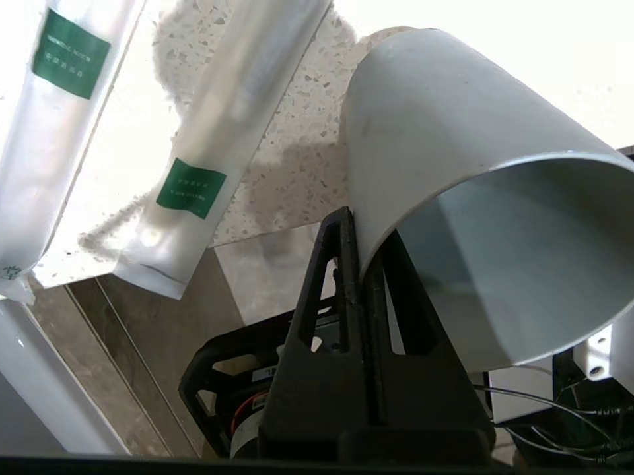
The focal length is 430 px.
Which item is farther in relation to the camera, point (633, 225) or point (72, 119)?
point (72, 119)

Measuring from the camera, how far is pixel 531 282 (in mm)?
148

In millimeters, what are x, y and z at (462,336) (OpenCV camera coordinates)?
(52, 36, 152)

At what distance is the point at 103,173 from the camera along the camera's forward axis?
0.225 metres

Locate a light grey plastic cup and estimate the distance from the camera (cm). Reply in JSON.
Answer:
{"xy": [491, 198], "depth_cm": 16.8}

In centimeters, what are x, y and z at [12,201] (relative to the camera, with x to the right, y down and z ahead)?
(-15.3, -1.8, 21.3)

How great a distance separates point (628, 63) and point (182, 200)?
0.247 metres

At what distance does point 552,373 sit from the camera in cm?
33.8

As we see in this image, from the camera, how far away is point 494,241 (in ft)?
0.536

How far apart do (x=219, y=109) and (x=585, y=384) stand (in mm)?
362

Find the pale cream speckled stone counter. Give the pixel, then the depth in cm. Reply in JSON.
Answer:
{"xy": [286, 164], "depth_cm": 23.2}

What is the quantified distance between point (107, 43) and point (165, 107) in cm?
3.6

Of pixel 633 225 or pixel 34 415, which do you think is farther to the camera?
pixel 34 415

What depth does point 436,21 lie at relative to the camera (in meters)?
0.207

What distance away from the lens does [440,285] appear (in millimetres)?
166

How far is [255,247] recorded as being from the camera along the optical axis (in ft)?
4.398

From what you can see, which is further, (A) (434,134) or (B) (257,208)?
(B) (257,208)

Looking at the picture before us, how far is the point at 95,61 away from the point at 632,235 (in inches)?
8.42

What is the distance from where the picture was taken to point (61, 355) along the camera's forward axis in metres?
0.618
